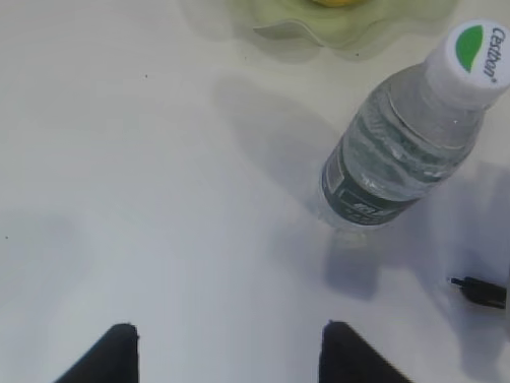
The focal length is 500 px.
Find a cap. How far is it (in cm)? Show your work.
Pixel: (476, 63)
Edge pixels: (447, 38), (503, 91)
Size in the image = √((503 - 447)² + (91 - 38)²) = 77 px
Real size ≈ 2.9 cm
Distance = focal length · real size / size in the image = 500 · 2.9 / 77 = 18.8 cm
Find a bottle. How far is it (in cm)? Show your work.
Pixel: (413, 131)
Edge pixels: (376, 89), (462, 162)
Size in the image = √((462 - 376)² + (162 - 89)²) = 113 px
Real size ≈ 5.4 cm
Distance = focal length · real size / size in the image = 500 · 5.4 / 113 = 23.9 cm
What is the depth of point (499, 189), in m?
0.37
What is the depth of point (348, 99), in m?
0.38
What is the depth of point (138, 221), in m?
0.35
